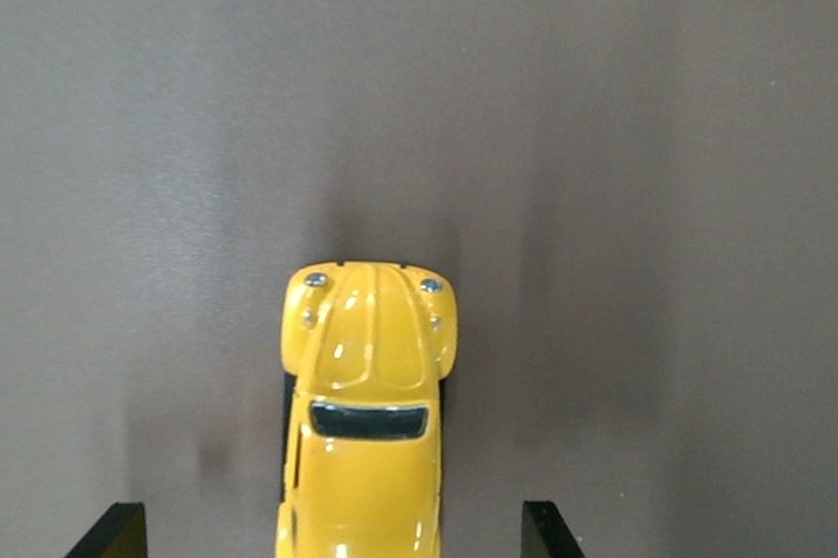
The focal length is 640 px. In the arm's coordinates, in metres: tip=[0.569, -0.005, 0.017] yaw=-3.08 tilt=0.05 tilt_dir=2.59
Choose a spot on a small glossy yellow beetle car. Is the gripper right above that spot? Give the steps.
Small glossy yellow beetle car: at (363, 455)
Spot straight below the gripper: (335, 513)
Error right in the image ≈ 0.007 m
Error up in the image ≈ 0.018 m
Image right, in the arm's axes = (cos(yaw), sin(yaw)) = (cos(-3.08), sin(-3.08)) = (-0.998, -0.062)
Image up, in the arm's axes = (-sin(yaw), cos(yaw)) = (0.062, -0.998)
Move = error right * image right + error up * image up = 0.007 * (-0.998, -0.062) + 0.018 * (0.062, -0.998) = (-0.006, -0.018) m
New position = tip + move = (0.569, -0.005) + (-0.006, -0.018) = (0.563, -0.023) m
Length of the move = sqrt((-0.006)^2 + (-0.018)^2) = 0.019 m
Lined up (within 0.02 m)? 0.019 < 0.02, so yes
